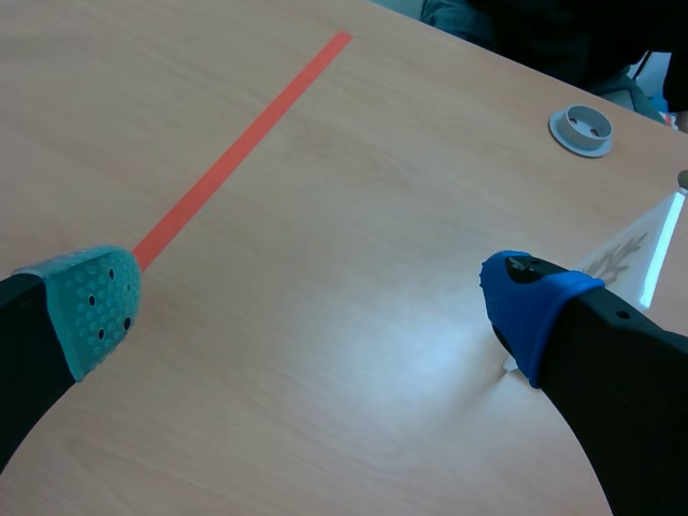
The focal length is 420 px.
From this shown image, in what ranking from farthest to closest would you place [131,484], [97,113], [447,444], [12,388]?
[97,113], [447,444], [131,484], [12,388]

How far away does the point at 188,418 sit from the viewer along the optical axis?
0.968ft

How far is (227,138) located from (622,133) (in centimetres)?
49.0

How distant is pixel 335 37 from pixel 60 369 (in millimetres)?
552

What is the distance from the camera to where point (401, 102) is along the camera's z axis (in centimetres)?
50.1

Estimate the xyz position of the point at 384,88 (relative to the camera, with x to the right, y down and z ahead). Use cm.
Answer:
(4.1, -20.3, 50.9)

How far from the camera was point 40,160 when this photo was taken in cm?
38.3

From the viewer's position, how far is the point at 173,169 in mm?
402

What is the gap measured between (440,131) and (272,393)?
34.1cm

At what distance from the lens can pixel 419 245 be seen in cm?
40.0

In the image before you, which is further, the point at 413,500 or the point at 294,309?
the point at 294,309

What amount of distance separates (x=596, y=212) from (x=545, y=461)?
27.6 centimetres

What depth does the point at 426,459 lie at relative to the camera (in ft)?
1.001

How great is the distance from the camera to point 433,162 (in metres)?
0.458

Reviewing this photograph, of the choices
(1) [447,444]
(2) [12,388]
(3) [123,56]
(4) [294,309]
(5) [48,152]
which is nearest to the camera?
(2) [12,388]

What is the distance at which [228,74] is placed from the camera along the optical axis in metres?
0.482

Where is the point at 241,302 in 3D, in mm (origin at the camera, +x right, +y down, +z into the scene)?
(-90, 38, 345)

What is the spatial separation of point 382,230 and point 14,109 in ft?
1.250

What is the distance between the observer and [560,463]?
317 mm

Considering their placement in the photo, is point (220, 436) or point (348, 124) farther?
point (348, 124)

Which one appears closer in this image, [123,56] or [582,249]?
[582,249]

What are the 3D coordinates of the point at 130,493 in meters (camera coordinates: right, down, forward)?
(-0.142, 0.153, 0.267)

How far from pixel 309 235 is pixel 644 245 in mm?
255
